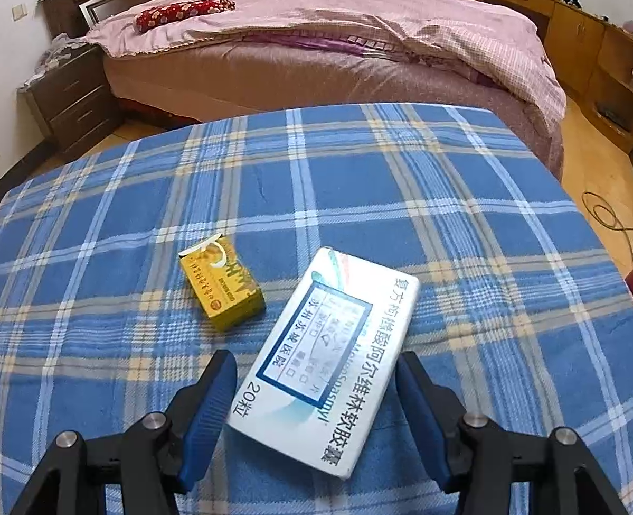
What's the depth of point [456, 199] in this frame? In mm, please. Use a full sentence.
The camera is separated from point [456, 199] by 194 mm.
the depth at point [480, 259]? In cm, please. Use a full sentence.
From the viewpoint of this photo, point [480, 259] is 16.5 cm away.
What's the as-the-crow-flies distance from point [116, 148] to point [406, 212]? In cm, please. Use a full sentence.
Point [116, 148] and point [406, 212] are 27.0 cm apart.
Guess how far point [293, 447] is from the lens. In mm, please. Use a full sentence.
The camera is separated from point [293, 447] by 94 mm.
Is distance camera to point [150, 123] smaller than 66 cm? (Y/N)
N
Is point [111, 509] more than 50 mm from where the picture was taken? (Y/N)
Y
